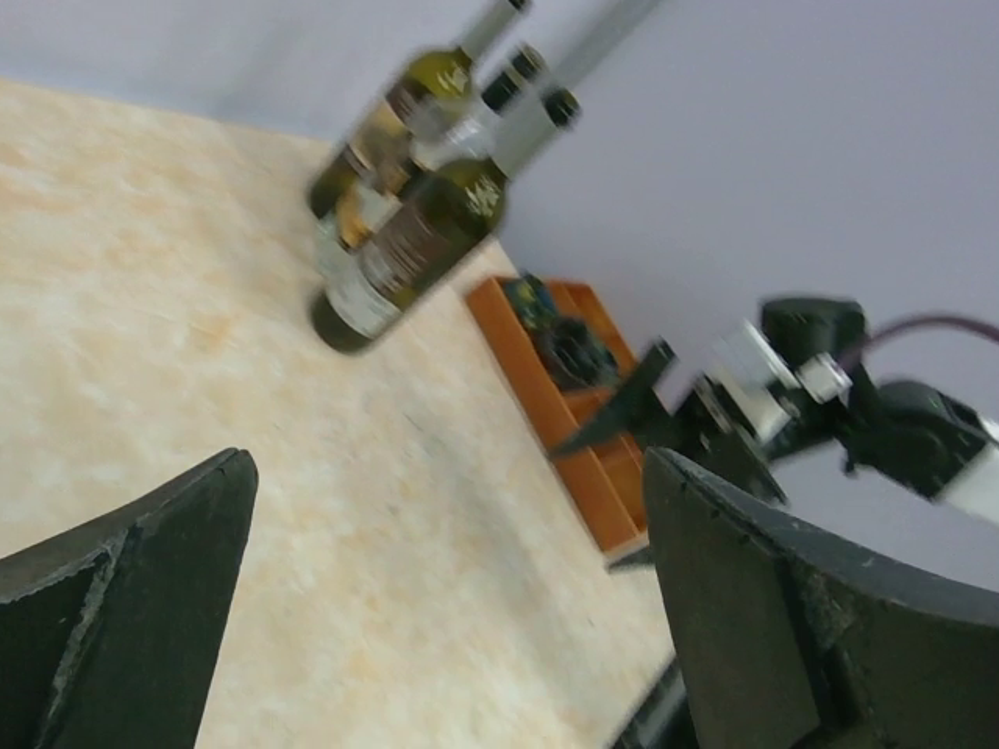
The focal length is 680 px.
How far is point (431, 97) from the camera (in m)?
0.60
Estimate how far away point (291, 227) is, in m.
0.68
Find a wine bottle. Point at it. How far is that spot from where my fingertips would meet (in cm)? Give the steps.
Where the fingertips would meet: at (445, 462), depth: about 14.9 cm
Wine bottle: at (445, 219), depth: about 52.2 cm
Forward = object depth - fingertip depth = 52.2 - 14.9 = 37.3 cm
Right of the fingertips: about 0.0 cm
Down from the fingertips: about -13.9 cm
Total distance = sqrt(forward^2 + right^2 + down^2) = sqrt(37.3^2 + 0.0^2 + (-13.9)^2) = 39.8 cm
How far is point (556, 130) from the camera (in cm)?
48.4
